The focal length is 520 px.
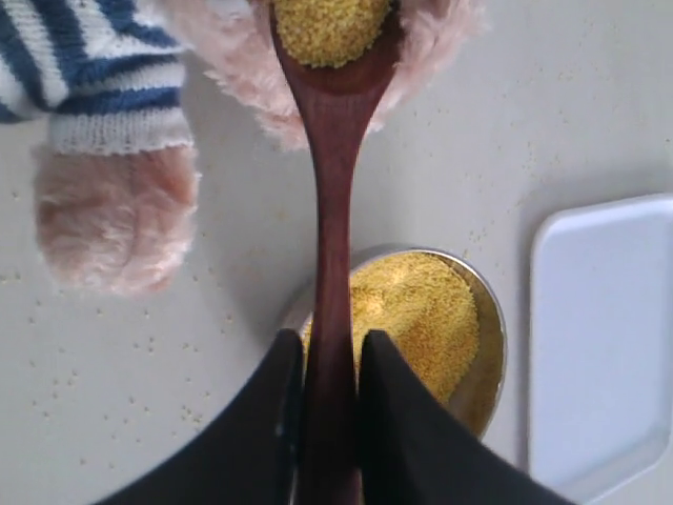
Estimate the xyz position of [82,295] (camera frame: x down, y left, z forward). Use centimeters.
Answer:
(3.0, 11.8, 24.5)

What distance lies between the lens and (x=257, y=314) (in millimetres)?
288

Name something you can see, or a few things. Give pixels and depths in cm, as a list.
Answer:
- teddy bear (117, 210): 15.3 cm

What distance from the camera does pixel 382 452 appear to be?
0.270ft

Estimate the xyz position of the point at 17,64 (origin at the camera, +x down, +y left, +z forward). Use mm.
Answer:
(-45, 87, 143)

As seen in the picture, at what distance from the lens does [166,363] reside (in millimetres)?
268

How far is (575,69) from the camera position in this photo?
38.3cm

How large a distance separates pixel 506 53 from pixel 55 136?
0.289m

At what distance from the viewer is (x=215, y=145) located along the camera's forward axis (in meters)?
0.265

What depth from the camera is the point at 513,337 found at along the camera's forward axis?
0.389 m

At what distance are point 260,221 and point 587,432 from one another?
0.354m

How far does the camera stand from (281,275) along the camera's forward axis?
0.956ft

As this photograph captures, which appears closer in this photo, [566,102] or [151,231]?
[151,231]

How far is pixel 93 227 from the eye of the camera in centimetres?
15.1

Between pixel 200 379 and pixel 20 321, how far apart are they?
0.090m

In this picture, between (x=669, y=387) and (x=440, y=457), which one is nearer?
(x=440, y=457)

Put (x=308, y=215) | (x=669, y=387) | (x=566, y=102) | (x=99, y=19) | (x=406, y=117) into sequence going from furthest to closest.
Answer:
(x=669, y=387) > (x=566, y=102) > (x=406, y=117) > (x=308, y=215) > (x=99, y=19)
